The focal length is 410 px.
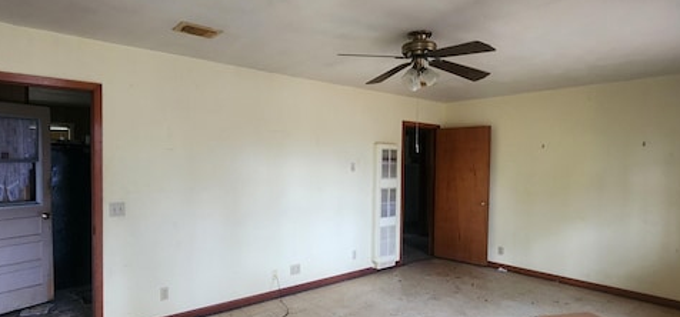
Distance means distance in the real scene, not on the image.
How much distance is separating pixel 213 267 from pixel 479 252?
11.9ft

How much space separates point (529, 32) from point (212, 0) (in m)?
2.10

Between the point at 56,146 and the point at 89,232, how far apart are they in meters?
1.01

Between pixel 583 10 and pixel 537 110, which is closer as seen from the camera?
pixel 583 10

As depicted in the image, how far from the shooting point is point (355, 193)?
196 inches

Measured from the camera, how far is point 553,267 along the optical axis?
5.09 metres

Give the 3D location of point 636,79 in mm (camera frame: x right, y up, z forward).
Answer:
(3027, 807, 4480)

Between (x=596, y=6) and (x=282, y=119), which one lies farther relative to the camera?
(x=282, y=119)

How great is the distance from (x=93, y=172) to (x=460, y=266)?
459 cm

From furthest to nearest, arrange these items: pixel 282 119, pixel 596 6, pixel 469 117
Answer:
pixel 469 117 > pixel 282 119 > pixel 596 6

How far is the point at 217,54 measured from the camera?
3.42 metres

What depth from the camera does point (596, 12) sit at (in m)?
2.57

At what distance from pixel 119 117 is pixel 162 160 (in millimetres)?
475

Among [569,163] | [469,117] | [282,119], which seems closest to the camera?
[282,119]

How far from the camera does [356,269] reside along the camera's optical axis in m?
5.00

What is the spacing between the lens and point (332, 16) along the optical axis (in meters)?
2.58

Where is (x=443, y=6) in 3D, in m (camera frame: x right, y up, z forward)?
(0.59, 0.87, 2.43)

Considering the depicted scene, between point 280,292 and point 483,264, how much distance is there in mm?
2928

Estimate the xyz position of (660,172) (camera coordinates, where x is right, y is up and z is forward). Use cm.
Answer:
(323, -15, 440)

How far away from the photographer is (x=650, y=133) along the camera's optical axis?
175 inches

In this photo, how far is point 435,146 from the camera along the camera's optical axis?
20.2 feet

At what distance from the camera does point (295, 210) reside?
433cm
